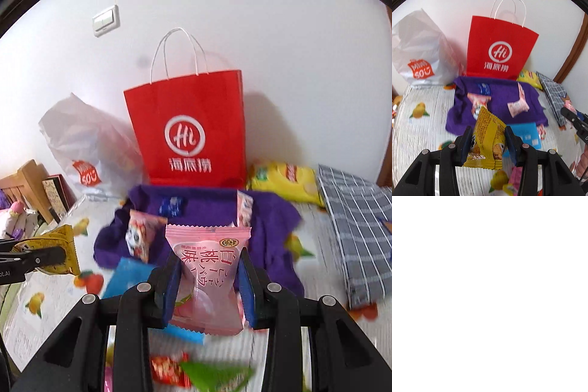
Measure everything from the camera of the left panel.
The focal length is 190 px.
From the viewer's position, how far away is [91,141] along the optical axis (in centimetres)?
36.8

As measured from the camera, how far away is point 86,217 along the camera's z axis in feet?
1.49

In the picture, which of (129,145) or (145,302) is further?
(129,145)

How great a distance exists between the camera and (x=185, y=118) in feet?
1.07

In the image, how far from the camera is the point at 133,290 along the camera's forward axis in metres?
0.07

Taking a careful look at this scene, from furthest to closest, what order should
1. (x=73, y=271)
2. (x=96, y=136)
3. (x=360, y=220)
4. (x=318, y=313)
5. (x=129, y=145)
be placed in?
(x=129, y=145) → (x=96, y=136) → (x=360, y=220) → (x=73, y=271) → (x=318, y=313)

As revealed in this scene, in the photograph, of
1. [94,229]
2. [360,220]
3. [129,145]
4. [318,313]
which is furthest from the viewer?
[129,145]

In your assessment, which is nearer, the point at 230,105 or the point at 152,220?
the point at 230,105

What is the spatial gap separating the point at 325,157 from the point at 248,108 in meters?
0.25

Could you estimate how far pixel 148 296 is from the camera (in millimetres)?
72

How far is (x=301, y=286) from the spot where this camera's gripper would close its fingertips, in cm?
19.8

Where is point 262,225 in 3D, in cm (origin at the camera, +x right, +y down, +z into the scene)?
(12.5, 5.6, 32.8)

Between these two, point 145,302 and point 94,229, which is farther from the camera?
point 94,229

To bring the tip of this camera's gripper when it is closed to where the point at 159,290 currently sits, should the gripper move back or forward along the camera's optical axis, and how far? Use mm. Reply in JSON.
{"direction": "back", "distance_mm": 52}

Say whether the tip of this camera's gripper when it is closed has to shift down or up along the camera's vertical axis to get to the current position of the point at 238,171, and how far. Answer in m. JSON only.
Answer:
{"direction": "up", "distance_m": 0.092}

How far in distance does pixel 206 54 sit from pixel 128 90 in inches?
7.82

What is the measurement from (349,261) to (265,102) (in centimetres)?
37.9

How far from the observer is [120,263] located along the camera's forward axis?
0.832 feet

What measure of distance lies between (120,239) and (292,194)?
0.38m

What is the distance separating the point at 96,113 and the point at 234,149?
13.52 inches

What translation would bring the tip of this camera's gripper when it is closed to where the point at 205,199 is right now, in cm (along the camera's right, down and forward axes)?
(1.0, -3.4, 28.8)

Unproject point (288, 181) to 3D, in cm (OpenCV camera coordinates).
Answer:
(20.6, -3.5, 37.8)

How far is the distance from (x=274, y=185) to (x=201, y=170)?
0.16 m

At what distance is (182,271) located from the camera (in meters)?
0.10

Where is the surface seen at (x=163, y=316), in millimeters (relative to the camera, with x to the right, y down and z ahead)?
(-14, 49, 63)

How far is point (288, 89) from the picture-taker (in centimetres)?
34.2

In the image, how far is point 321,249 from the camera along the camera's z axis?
271mm
